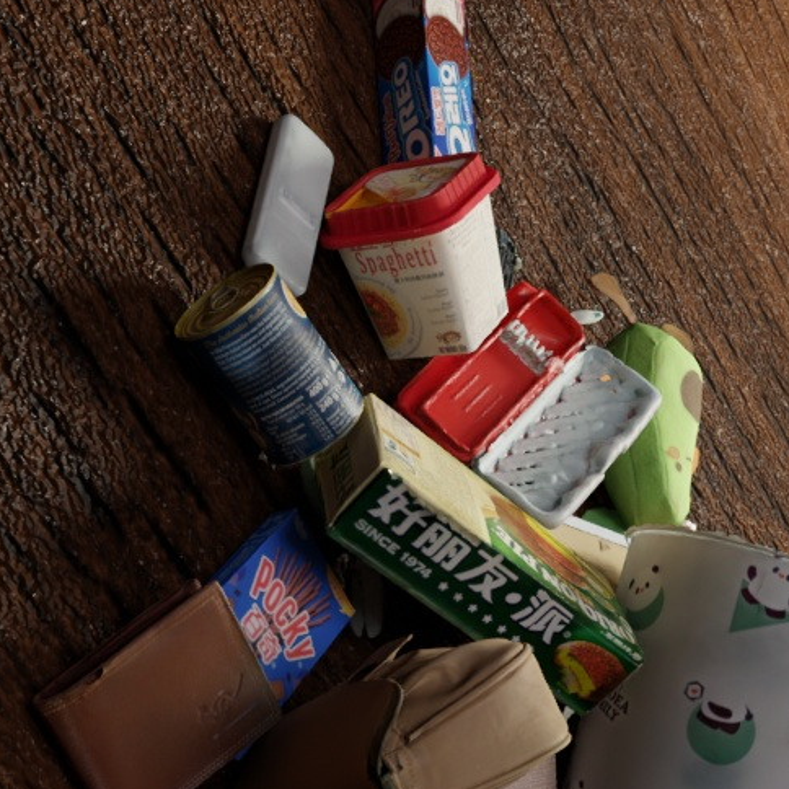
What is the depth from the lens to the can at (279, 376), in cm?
95.5
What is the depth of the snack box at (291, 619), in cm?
92.9
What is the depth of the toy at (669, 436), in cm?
134.7
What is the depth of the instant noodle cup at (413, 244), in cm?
109.9
